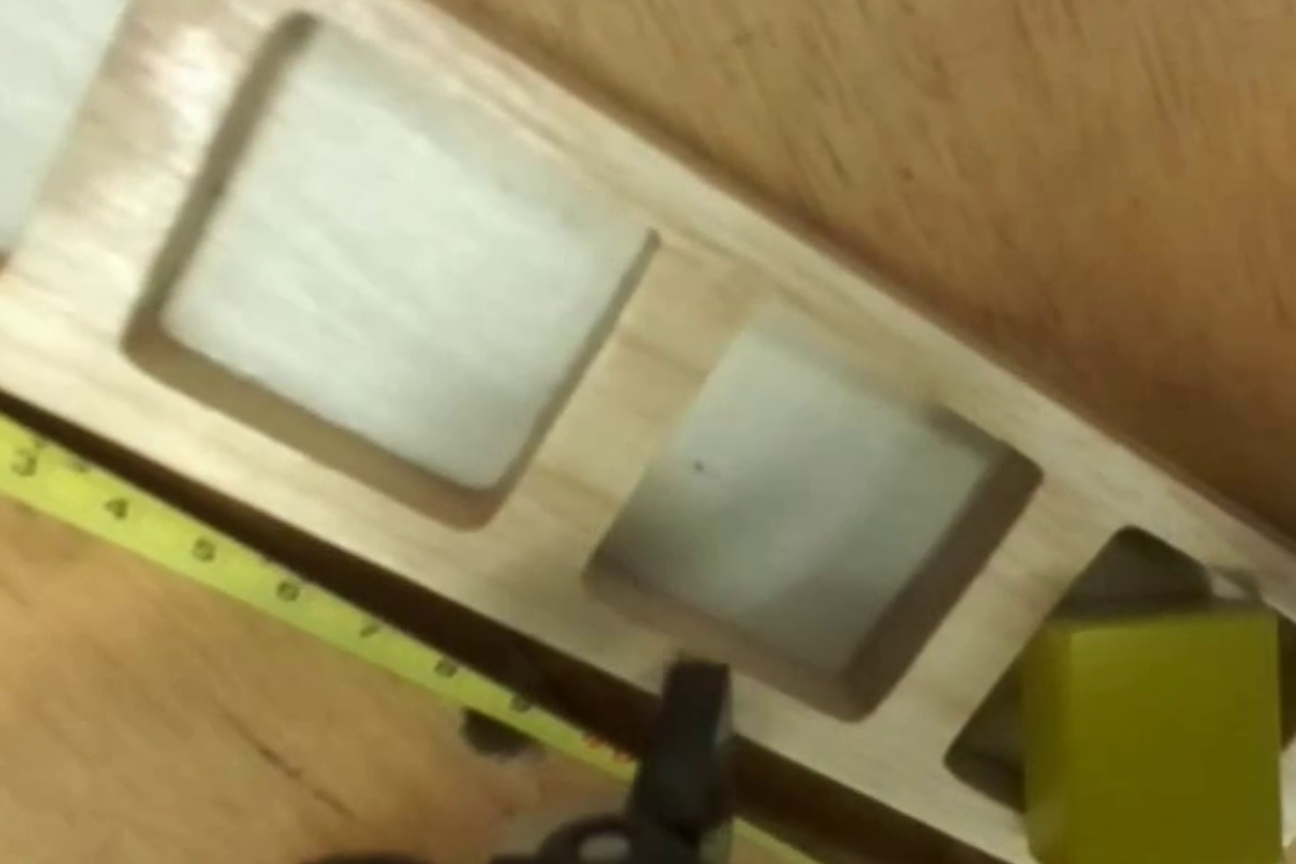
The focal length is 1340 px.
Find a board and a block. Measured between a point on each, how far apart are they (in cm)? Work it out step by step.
Board: at (647, 376), depth ≈ 14.0 cm
Block: at (1154, 771), depth ≈ 15.8 cm
Offset in the image plane ≈ 7.2 cm
Depth offset = 15.8 − 14.0 = 1.8 cm
Total distance = √(offset in the image plane² + depth offset²) = √(7.2² + 1.8²) = 7.4 cm
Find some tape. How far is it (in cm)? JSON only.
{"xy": [290, 588], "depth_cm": 15.4}
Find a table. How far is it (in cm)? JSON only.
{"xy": [1093, 145], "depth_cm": 15.1}
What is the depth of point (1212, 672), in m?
0.158
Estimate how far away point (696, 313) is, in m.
0.138
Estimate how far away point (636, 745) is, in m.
0.171
